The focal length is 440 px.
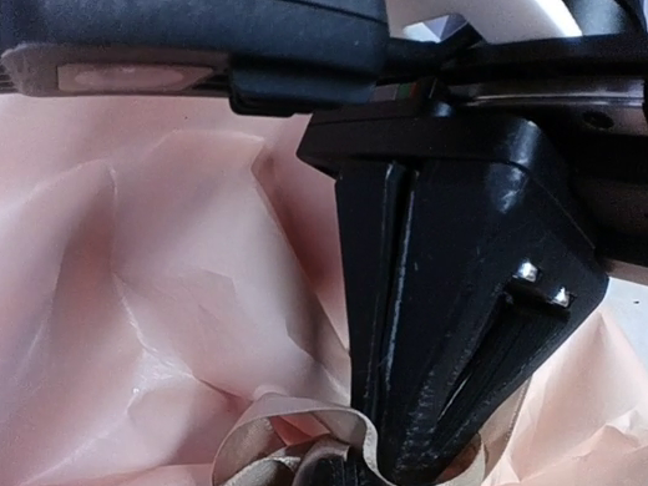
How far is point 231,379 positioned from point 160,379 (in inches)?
1.02

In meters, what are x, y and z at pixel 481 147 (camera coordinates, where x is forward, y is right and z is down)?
(0.071, 0.027, -0.016)

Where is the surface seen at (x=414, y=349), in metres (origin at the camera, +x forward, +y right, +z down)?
(0.081, 0.017, 0.020)

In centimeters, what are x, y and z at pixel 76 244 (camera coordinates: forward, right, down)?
(12.7, -8.0, 0.0)

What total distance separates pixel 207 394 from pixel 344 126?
0.311 ft

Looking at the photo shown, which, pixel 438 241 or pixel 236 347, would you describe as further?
pixel 236 347

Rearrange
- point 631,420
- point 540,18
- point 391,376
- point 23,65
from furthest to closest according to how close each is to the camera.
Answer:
point 631,420
point 391,376
point 540,18
point 23,65

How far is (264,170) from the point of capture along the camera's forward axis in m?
0.145

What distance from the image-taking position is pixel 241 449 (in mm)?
103

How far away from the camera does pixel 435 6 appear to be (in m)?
0.070

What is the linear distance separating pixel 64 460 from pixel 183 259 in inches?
2.89

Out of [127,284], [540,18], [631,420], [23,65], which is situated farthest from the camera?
[127,284]

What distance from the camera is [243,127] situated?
145mm

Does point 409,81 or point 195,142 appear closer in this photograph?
point 409,81

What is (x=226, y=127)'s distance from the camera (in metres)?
0.144

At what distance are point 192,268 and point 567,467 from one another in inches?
5.40

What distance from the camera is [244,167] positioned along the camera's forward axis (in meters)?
0.143

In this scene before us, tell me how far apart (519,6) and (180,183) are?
0.112 metres

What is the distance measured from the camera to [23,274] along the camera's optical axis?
11.2 cm

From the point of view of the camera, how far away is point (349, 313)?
9.5cm

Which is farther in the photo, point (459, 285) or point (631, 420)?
point (631, 420)

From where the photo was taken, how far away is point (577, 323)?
0.320 feet
